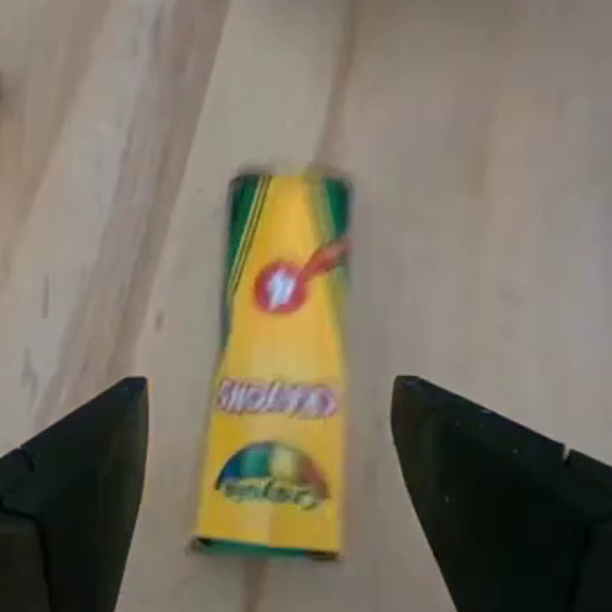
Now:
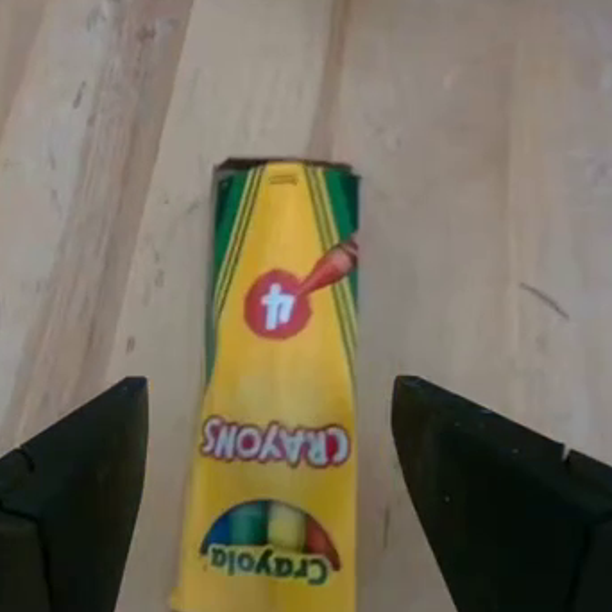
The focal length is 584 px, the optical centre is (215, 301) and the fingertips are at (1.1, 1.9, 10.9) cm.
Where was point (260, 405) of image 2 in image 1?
[265, 368]
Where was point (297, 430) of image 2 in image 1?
[295, 387]
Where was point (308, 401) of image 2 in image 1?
[305, 365]
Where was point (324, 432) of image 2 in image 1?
[318, 389]
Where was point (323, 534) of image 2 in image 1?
[315, 468]
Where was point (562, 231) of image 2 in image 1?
[528, 234]
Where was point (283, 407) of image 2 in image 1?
[284, 369]
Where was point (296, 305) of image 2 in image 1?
[295, 289]
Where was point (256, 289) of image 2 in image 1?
[263, 275]
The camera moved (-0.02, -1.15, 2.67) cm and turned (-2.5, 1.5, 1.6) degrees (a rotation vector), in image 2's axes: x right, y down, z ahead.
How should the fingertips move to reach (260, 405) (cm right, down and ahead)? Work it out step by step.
Match in image 1: (265, 368)
Lens distortion: small
With the camera's turn undone = (265, 368) rotated by (2.5, -1.5, -1.6) degrees = (251, 341)
Disparity in y = 341 − 405 = -64 px
Pixels from centre = 341 − 301 = 40 px
Depth = (focal length × move down − pixels from centre × move ahead) / disparity = (584 × (-1.15) − 40 × 2.67) / (-64) = (-671.6 − 106.8) / (-64) = -778.4 / (-64) = 12.2 cm
Right of the camera = (x − centre x) × depth / focal length = (260 − 215) × 12.2 / 584 = 0.9 cm
Down from the camera = (y − centre y) × depth / focal length = (405 − 301) × 12.2 / 584 = 2.2 cm
Offset = (right, down, depth) − fingertips = (0.9, 2.2, 12.2) − (1.1, 1.9, 10.9) = (-0.2, 0.3, 1.3) cm
Would the fingertips close on that exact spot? maybe
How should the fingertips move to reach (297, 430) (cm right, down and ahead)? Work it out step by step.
Match in image 1: (295, 387)
Lens distortion: small
With the camera's turn undone = (295, 387) rotated by (2.5, -1.5, -1.6) degrees = (281, 359)
Disparity in y = 359 − 430 = -71 px
Pixels from centre = 359 − 301 = 58 px
Depth = (focal length × move down − pixels from centre × move ahead) / disparity = (584 × (-1.15) − 58 × 2.67) / (-71) = (-671.6 − 154.86) / (-71) = -826.46 / (-71) = 11.6 cm
Right of the camera = (x − centre x) × depth / focal length = (297 − 215) × 11.6 / 584 = 1.6 cm
Down from the camera = (y − centre y) × depth / focal length = (430 − 301) × 11.6 / 584 = 2.6 cm
Offset = (right, down, depth) − fingertips = (1.6, 2.6, 11.6) − (1.1, 1.9, 10.9) = (0.5, 0.7, 0.7) cm
Would the fingertips close on that exact spot? yes
